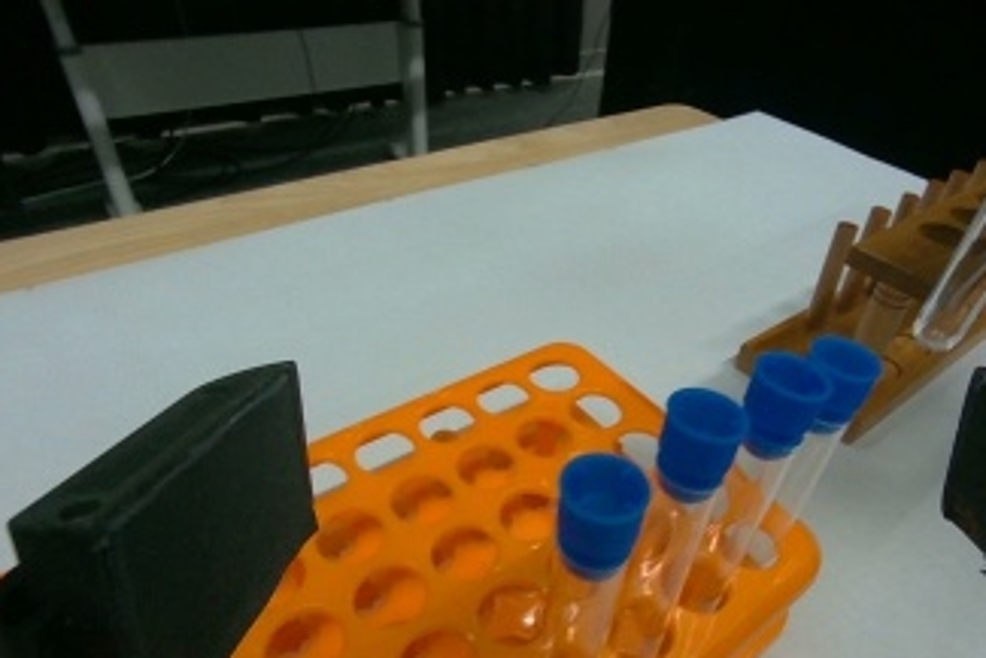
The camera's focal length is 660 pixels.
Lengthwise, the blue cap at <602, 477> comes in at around 2.2 cm.
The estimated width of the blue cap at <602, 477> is 1.4 cm.
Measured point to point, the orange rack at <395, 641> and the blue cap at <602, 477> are 7.8 cm apart.
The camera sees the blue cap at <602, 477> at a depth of 11.6 cm.
